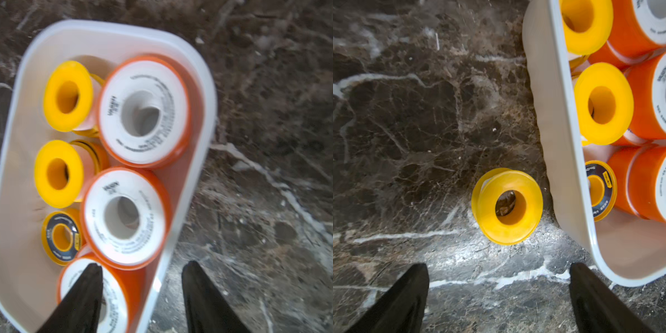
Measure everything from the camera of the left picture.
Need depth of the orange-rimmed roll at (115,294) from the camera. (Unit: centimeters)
14.2 cm
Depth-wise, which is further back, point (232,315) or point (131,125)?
point (131,125)
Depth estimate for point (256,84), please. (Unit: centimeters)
16.6 cm
